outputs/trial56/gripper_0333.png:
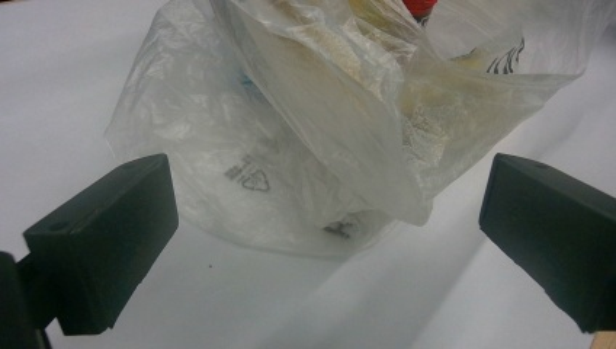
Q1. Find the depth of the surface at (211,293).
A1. About 147 mm.

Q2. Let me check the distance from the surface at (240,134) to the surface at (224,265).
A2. About 87 mm.

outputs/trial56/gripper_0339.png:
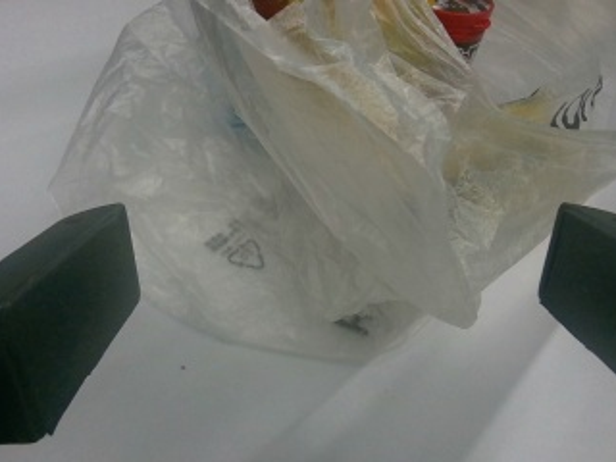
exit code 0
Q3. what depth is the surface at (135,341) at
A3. About 161 mm.

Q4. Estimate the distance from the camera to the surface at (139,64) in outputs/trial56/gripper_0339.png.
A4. About 198 mm.

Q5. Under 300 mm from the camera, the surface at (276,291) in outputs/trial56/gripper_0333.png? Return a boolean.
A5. True

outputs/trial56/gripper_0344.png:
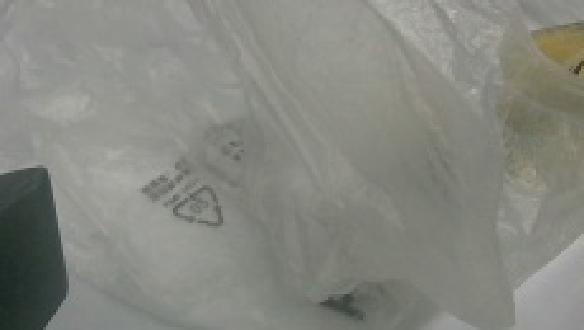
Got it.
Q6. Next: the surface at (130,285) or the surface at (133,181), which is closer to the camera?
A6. The surface at (130,285).

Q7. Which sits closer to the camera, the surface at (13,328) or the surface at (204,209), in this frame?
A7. The surface at (13,328).

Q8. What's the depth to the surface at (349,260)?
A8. About 145 mm.

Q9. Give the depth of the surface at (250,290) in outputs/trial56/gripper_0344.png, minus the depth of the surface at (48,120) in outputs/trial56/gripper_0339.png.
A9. -83 mm.

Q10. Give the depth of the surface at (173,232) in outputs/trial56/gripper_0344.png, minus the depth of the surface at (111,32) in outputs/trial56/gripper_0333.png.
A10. -124 mm.

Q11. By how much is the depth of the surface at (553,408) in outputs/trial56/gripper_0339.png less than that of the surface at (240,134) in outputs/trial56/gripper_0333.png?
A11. 45 mm.

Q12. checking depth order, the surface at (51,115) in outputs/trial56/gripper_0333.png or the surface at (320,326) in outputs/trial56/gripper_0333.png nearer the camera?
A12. The surface at (320,326) in outputs/trial56/gripper_0333.png.

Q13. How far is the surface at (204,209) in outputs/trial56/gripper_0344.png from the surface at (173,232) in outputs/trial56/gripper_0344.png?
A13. About 14 mm.

